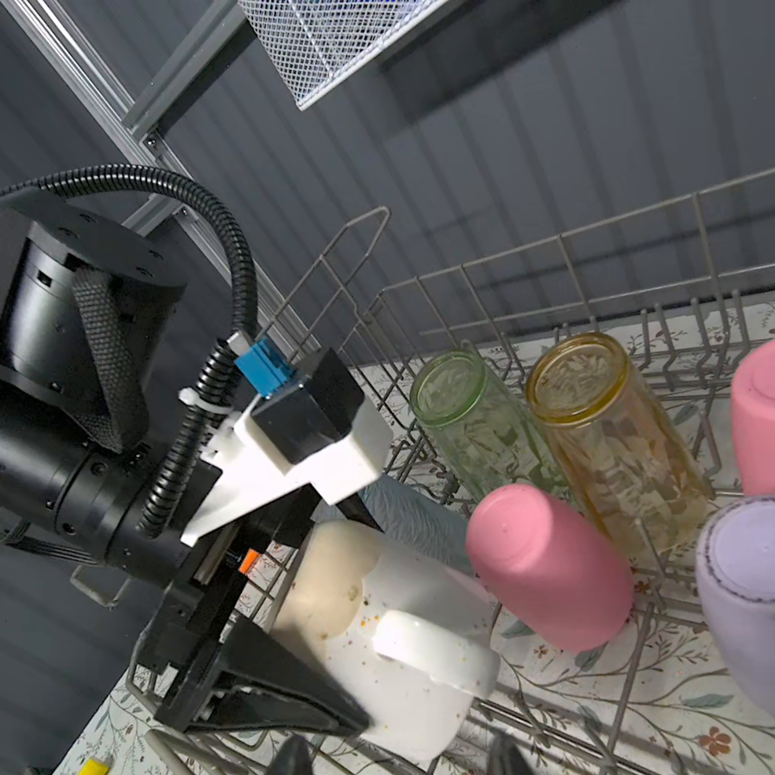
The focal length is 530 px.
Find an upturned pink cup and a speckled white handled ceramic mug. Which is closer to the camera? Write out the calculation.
Upturned pink cup: pixel (548, 563), depth ≈ 29.8 cm
Speckled white handled ceramic mug: pixel (407, 654), depth ≈ 20.7 cm
Comparison: 20.7 < 29.8
Closer to the camera: speckled white handled ceramic mug
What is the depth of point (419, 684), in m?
0.229
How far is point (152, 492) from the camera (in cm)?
20.6
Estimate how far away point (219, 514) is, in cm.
21.4
